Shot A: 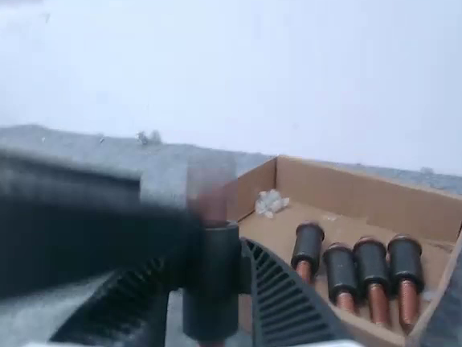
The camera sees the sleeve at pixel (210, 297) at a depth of 117 mm.
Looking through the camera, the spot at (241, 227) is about 286 mm away.
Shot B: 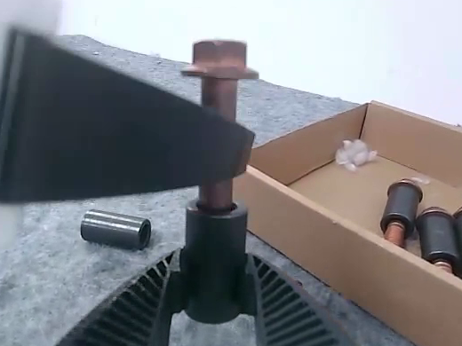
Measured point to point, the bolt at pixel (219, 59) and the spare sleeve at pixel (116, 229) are 135 mm apart.
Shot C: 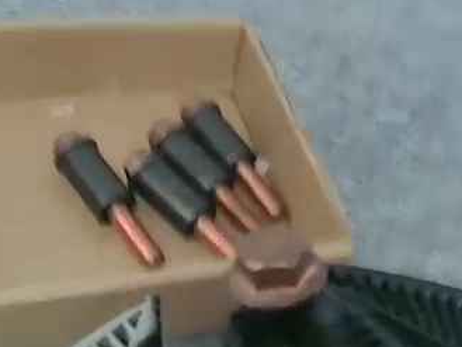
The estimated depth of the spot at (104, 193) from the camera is 248 mm.
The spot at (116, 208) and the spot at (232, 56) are 104 mm apart.
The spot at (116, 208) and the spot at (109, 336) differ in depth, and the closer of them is the spot at (109, 336).
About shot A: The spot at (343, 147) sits 402 mm from the camera.
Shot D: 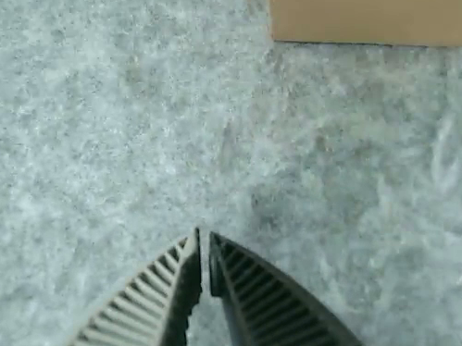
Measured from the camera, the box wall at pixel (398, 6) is 166 mm away.
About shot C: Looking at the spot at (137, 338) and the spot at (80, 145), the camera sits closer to the spot at (137, 338).
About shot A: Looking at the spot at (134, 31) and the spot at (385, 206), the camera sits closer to the spot at (385, 206).
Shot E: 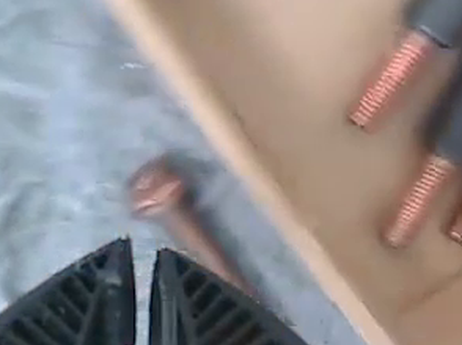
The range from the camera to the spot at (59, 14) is 203 mm.
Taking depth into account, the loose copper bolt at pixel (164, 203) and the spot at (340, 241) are 57 mm apart.
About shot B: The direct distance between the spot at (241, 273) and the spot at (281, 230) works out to 88 mm.
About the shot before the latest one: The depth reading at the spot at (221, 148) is 171 mm.
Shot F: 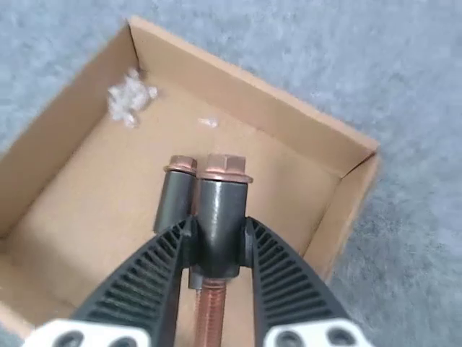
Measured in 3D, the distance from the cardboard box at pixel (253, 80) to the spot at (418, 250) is 142 mm.
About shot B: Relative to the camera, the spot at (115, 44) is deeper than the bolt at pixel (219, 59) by 471 mm.
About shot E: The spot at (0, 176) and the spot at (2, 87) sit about 27 mm from each other.
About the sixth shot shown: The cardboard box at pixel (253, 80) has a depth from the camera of 188 mm.
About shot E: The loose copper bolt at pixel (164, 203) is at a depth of 213 mm.
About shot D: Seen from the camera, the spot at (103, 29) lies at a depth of 195 mm.
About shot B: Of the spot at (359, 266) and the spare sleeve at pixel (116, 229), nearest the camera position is the spot at (359, 266).
